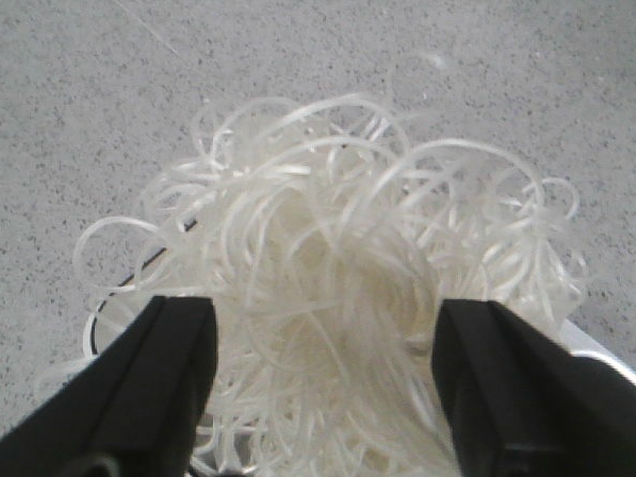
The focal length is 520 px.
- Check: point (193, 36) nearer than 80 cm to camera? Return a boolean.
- True
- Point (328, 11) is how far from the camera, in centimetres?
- Estimated at 32.1 cm.
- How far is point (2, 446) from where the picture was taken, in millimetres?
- 70 mm or so.
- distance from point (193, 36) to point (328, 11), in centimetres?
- It's about 8.5 cm.
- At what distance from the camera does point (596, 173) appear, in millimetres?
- About 265 mm.
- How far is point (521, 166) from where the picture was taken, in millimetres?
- Its depth is about 266 mm.
